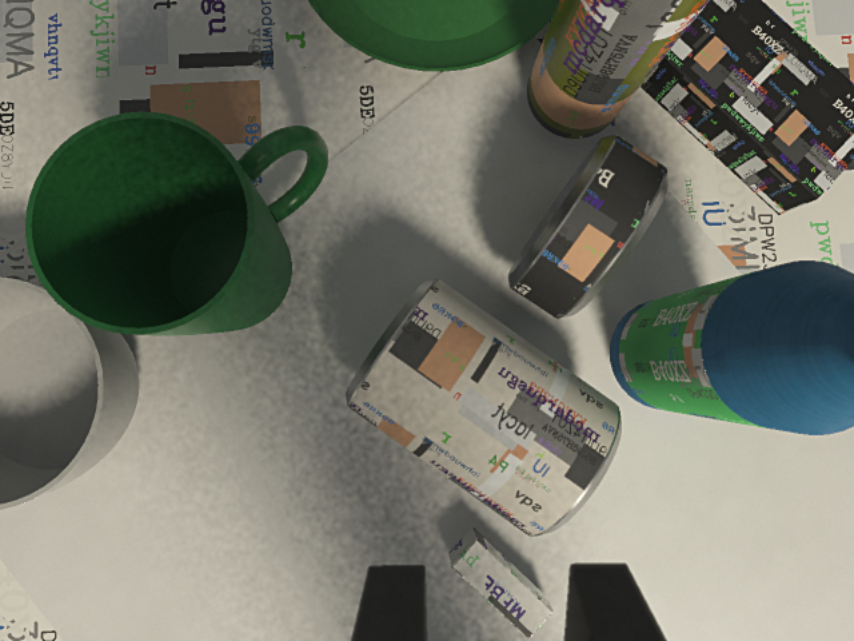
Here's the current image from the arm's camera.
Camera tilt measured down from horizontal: 85°
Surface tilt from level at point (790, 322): 63°
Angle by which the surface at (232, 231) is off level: 0°
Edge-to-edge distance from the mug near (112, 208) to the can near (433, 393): 2.1 inches
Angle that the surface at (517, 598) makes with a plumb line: 90°
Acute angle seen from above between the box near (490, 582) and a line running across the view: 43°
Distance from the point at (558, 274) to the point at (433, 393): 2.9 inches
